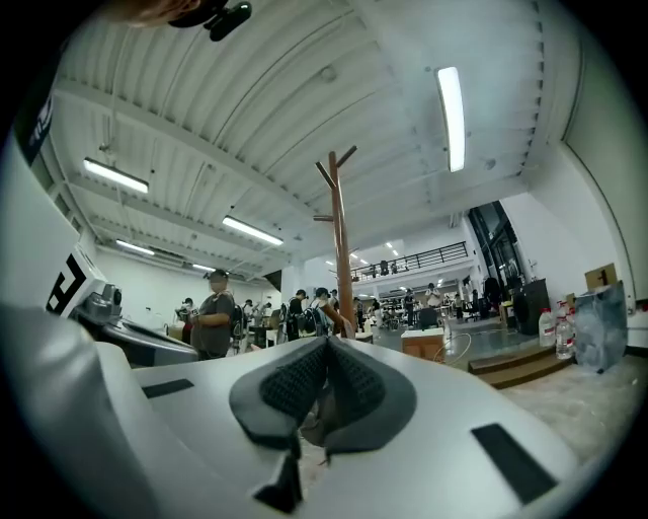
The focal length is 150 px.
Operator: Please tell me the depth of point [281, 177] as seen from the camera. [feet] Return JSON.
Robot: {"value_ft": 6.9}
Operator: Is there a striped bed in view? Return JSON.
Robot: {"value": false}
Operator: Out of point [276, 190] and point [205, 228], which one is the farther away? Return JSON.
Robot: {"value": "point [205, 228]"}
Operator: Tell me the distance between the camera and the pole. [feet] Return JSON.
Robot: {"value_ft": 1.3}
